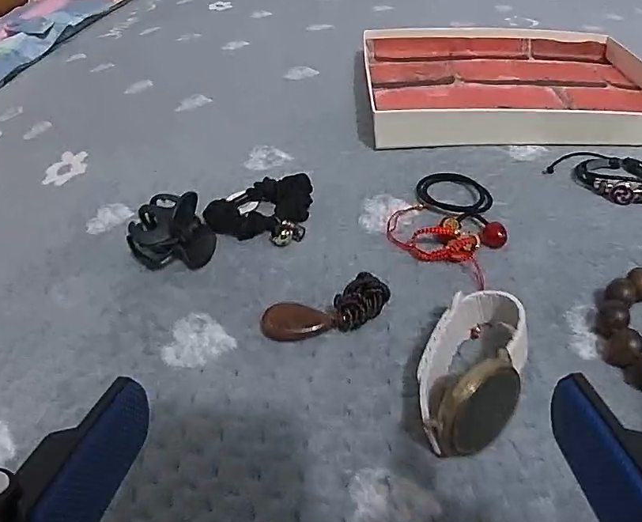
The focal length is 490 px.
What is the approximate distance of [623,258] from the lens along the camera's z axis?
26.9 cm

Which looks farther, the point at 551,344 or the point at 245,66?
the point at 245,66

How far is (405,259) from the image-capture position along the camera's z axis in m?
0.291

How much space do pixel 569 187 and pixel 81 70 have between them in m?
0.699

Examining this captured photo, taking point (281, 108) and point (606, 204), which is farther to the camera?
point (281, 108)

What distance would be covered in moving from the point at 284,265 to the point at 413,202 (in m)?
0.105

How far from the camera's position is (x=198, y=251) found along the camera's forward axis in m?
0.300

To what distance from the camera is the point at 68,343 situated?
259 millimetres

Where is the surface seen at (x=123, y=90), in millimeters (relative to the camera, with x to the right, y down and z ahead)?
(-256, -216, 567)

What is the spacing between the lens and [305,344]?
248mm

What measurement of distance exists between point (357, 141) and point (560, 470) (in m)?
0.309

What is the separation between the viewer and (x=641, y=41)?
23.48 inches

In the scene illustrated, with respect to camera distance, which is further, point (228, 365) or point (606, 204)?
point (606, 204)

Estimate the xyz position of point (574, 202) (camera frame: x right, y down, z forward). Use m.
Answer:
(0.182, -0.042, 0.317)

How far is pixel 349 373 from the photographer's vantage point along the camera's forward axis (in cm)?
23.2

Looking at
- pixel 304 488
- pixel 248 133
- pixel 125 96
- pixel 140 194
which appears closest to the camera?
pixel 304 488

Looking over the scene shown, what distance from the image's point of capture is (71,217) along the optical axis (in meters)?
0.359

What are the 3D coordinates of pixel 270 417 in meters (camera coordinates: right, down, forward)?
(-0.024, 0.072, 0.217)

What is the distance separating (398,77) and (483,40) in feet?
0.458

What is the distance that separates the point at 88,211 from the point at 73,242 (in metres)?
0.041

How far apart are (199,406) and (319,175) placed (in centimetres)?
20.9

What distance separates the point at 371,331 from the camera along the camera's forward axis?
251 millimetres

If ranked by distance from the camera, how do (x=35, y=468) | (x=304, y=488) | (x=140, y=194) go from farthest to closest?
1. (x=140, y=194)
2. (x=304, y=488)
3. (x=35, y=468)
